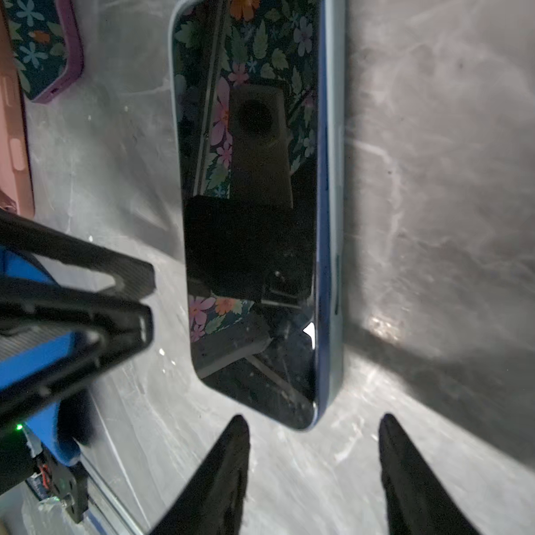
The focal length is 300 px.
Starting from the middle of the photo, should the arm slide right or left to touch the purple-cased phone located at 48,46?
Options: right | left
left
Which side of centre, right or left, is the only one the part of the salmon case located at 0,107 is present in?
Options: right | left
left
